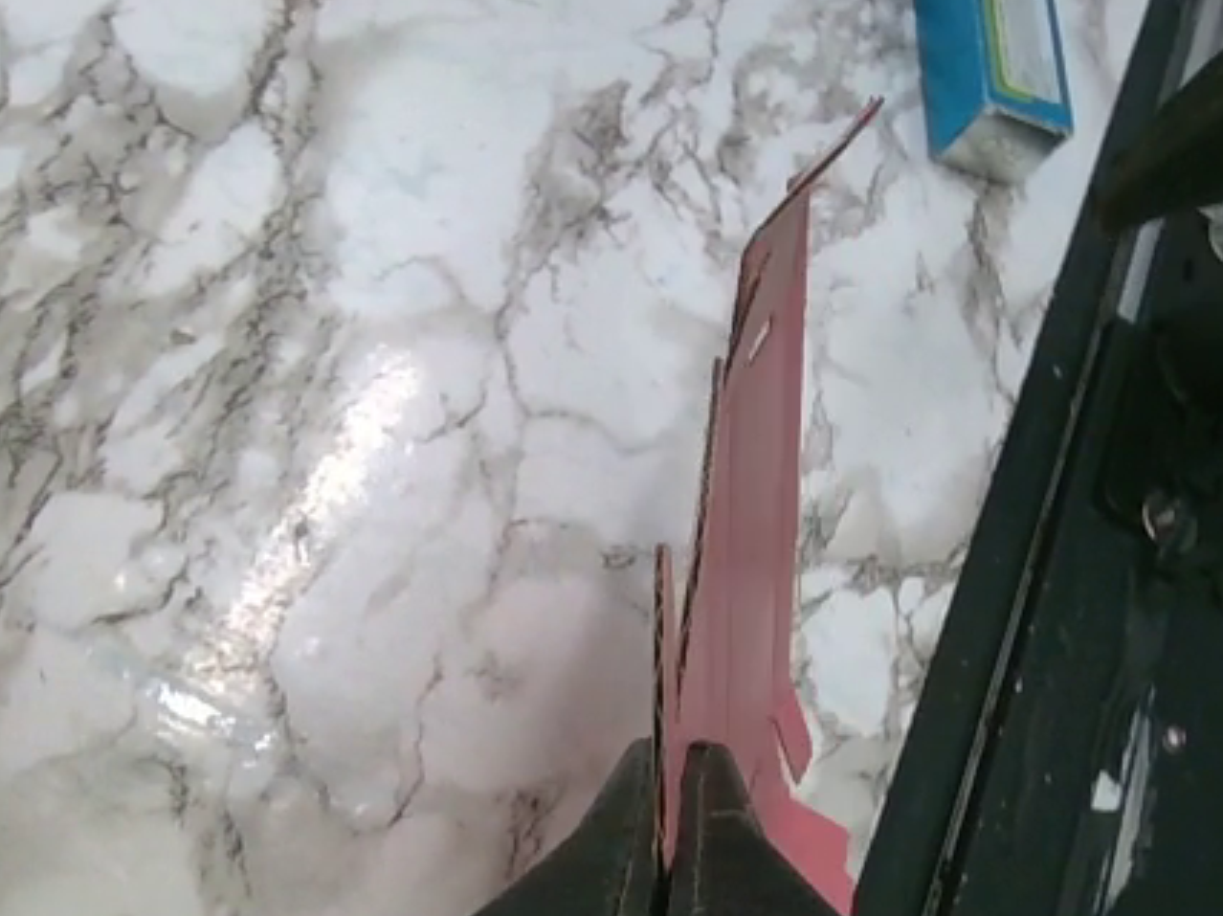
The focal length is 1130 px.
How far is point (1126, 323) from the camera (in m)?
0.53
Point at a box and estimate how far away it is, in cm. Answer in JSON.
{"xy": [991, 55], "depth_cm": 48.4}
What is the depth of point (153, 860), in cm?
29.8
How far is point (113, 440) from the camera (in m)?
0.33
